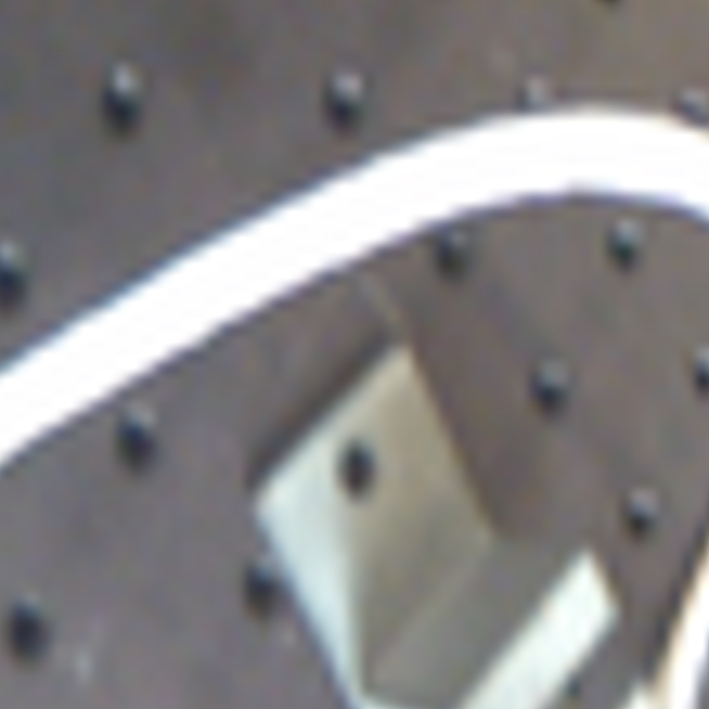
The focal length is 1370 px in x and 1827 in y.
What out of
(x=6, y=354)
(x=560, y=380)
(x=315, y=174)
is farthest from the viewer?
(x=560, y=380)

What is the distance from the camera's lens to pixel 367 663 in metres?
0.193

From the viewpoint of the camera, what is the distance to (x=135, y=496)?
182 mm

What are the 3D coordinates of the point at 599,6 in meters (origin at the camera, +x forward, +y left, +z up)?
(0.223, -0.040, 0.044)

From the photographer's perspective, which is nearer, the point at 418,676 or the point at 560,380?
the point at 418,676

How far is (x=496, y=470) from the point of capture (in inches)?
8.25

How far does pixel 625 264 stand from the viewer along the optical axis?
0.226 meters

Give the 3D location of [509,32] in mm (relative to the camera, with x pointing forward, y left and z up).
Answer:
(214, -24, 38)

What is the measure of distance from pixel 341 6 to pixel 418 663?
72 mm

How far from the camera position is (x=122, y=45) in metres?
0.183

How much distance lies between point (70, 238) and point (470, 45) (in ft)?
0.223

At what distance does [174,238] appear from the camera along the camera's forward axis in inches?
7.32

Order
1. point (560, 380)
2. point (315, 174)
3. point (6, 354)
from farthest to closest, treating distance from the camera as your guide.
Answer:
point (560, 380) > point (315, 174) > point (6, 354)

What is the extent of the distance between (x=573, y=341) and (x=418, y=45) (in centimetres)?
4.4

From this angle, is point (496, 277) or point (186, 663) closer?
point (186, 663)

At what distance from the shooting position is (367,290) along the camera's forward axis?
200 mm

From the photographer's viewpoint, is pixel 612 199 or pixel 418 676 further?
pixel 612 199

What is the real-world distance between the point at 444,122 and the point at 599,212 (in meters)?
0.031

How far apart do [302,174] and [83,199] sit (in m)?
0.033

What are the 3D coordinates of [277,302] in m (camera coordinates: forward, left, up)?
(0.193, 0.011, 0.005)

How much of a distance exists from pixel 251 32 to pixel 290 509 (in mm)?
51

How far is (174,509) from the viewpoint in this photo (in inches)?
7.26

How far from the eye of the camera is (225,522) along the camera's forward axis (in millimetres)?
188
